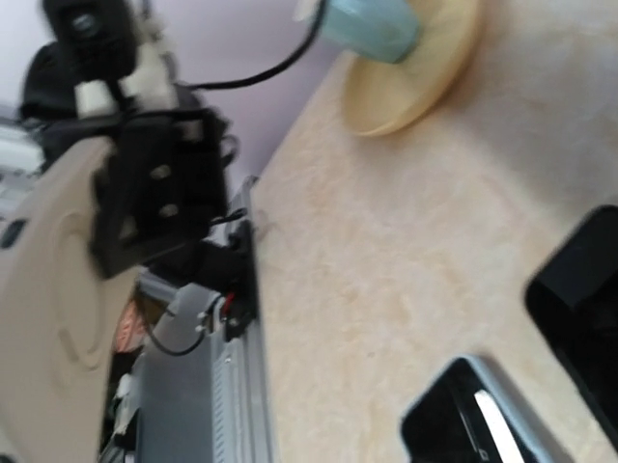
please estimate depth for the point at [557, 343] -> 23.3 centimeters
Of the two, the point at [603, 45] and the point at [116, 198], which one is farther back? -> The point at [603, 45]
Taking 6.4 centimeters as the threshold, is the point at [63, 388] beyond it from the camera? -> Yes
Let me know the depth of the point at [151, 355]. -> 94.9 centimeters
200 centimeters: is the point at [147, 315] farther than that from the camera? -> No
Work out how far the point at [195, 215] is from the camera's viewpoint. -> 25.7 centimeters
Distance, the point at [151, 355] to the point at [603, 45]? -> 91.5 centimeters
